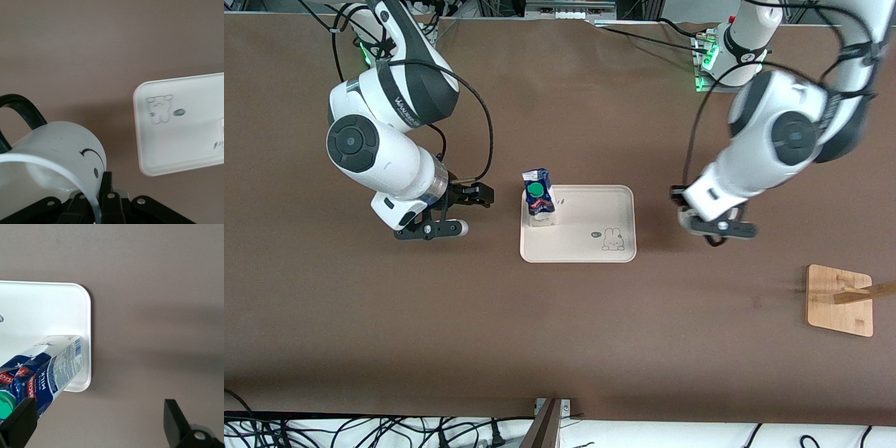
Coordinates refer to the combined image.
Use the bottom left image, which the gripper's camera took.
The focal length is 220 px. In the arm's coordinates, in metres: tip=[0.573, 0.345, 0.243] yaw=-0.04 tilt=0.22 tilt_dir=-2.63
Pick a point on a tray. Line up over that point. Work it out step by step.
Tray: at (20, 314)
Going straight down, the gripper lands at: (134, 327)
Error right in the image ~ -0.231 m
Error up in the image ~ 0.021 m
Image right, in the arm's axes = (cos(yaw), sin(yaw)) = (cos(-0.04), sin(-0.04)) = (0.999, -0.040)
Image up, in the arm's axes = (-sin(yaw), cos(yaw)) = (0.040, 0.999)
Move = error right * image right + error up * image up = -0.231 * (0.999, -0.040) + 0.021 * (0.040, 0.999) = (-0.230, 0.030) m
New position = tip + move = (0.573, 0.345) + (-0.230, 0.030) = (0.343, 0.375) m
Length of the move = sqrt((-0.230)**2 + 0.030**2) = 0.232 m
Lined up already (within 0.02 m)? 0.232 >= 0.02, so no
